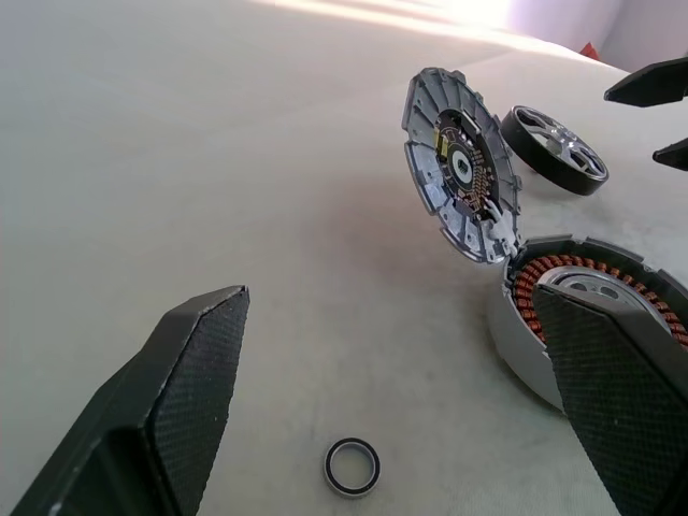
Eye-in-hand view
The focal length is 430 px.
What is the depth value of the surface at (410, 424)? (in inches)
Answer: Depth: 6.2 in.
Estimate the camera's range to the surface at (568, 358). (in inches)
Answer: 3.5 in, roughly.
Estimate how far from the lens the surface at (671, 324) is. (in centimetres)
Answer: Somewhere near 18.5 cm.
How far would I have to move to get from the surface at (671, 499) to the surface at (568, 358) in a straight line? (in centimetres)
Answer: I'd say 3.0 cm.
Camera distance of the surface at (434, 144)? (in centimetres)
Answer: The camera is 18.3 cm from the surface at (434, 144).
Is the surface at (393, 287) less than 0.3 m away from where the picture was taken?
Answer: Yes.
